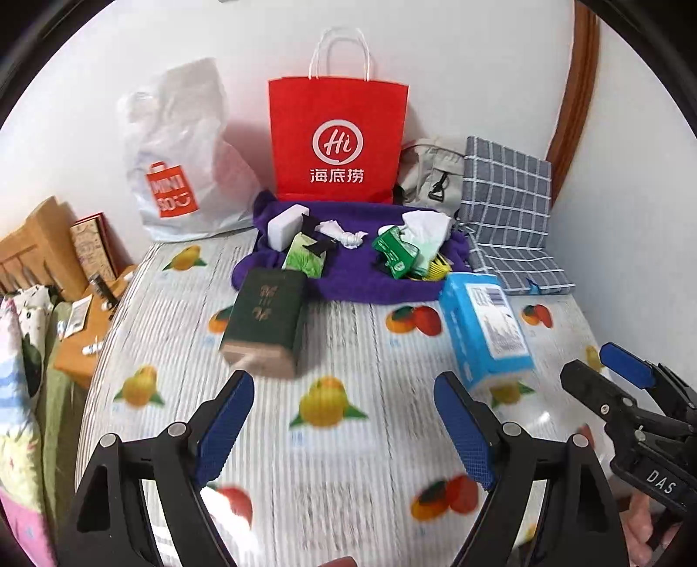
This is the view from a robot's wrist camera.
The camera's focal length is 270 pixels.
Q: Checking: how far is pixel (399, 394) from pixel (315, 182), in meters? Format: JSON
A: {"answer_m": 0.382}
Q: Of the dark green tissue pack at (265, 322) and the white block at (285, 224), which one is farther from the camera? Format: JSON
A: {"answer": "white block"}
Q: So how far away from us is the green wipes pack at (393, 252) in this picture, in meters? Format: JSON
A: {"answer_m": 0.398}
Q: Length of the straight line joining the white Miniso plastic bag at (182, 162) and the green wipes pack at (393, 252), in meters? Format: JSON
A: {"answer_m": 0.352}
Q: How far is the white block at (285, 224) away from the light green pack at (304, 261), in meters? Format: JSON
A: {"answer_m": 0.079}
Q: Which is more close to camera, the blue tissue pack at (485, 326) or the red paper bag at (337, 139)? Format: JSON
A: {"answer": "blue tissue pack"}
